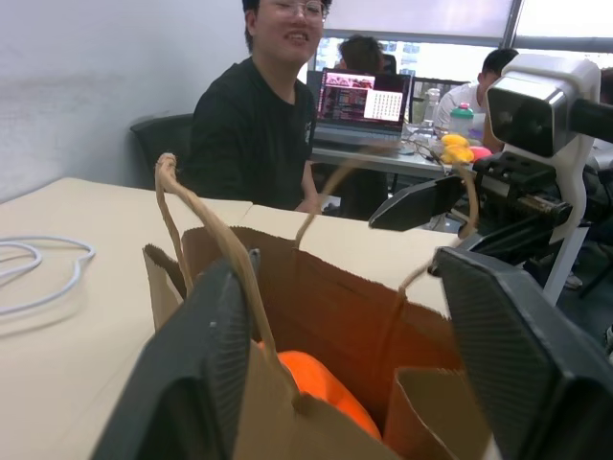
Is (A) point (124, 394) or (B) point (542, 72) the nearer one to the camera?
(A) point (124, 394)

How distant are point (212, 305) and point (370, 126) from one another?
1296mm

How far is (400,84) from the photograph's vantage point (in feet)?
4.09

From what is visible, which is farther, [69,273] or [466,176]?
[69,273]

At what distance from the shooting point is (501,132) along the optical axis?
0.23 m

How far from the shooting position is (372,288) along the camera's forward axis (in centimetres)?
26.2

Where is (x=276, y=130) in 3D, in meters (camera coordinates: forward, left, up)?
(0.941, 0.075, 0.254)

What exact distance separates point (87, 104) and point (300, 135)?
0.55 m

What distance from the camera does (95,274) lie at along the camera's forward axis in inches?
20.30

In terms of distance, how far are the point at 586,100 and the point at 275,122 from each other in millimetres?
793

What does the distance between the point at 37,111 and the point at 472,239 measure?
0.96m

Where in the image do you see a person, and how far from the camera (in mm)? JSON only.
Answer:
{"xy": [259, 115], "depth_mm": 913}

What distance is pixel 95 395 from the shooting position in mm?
349

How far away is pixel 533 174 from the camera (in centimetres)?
22.8

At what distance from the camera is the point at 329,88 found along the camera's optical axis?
1.29 metres

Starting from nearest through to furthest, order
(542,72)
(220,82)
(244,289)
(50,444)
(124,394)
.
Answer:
(124,394) < (244,289) < (542,72) < (50,444) < (220,82)

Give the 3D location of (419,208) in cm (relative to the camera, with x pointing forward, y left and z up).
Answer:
(24.9, -7.4, 1.6)

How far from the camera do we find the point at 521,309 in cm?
6.7
